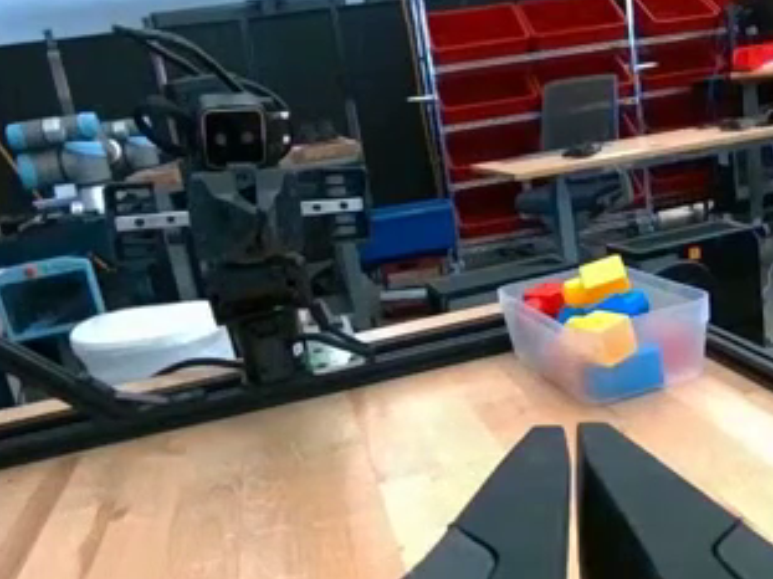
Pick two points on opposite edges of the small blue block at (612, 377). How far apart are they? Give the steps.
True span ≈ 6.6 cm
Opposite edges: (584, 387), (662, 361)
Span in the image = √((662 − 584)² + (387 − 361)²) = 82 px
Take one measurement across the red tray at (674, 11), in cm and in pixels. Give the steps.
True span ≈ 44.2 cm
Opposite edges: (635, 7), (717, 7)
Span in the image = 717 − 635 = 82 px
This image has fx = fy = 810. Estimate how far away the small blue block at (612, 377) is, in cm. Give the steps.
Distance from the camera = focal length × true span ÷ span in the image = 810 × 6.6 ÷ 82 = 65.2 cm
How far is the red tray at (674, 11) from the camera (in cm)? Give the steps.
Distance from the camera = focal length × true span ÷ span in the image = 810 × 44.2 ÷ 82 = 436.6 cm
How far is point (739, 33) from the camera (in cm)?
423.7
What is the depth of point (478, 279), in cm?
261.3
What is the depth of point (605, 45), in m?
4.193
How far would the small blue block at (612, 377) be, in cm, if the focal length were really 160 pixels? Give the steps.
Distance from the camera = focal length × true span ÷ span in the image = 160 × 6.6 ÷ 82 = 12.9 cm
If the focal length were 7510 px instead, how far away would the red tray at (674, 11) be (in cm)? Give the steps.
Distance from the camera = focal length × true span ÷ span in the image = 7510 × 44.2 ÷ 82 = 4048.1 cm
